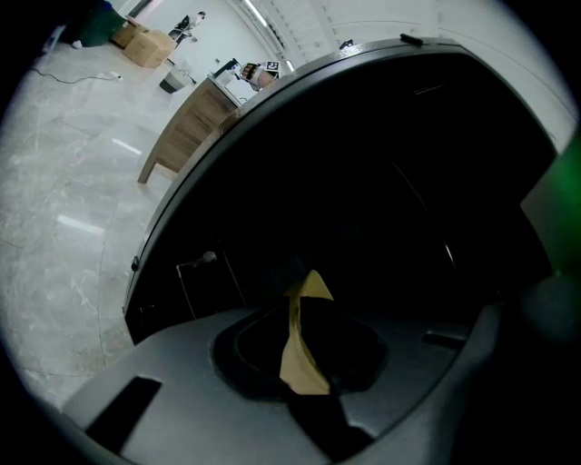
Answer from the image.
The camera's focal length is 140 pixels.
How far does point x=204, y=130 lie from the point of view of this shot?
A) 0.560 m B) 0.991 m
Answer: A
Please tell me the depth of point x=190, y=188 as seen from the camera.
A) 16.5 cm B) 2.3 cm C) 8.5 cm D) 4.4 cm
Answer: C
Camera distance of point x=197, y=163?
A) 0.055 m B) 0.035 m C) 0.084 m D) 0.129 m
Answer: C
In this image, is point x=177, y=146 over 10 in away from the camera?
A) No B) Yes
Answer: B
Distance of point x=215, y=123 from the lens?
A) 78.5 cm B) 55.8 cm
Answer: B
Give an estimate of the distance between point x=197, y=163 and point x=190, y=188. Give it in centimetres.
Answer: 2.0 cm
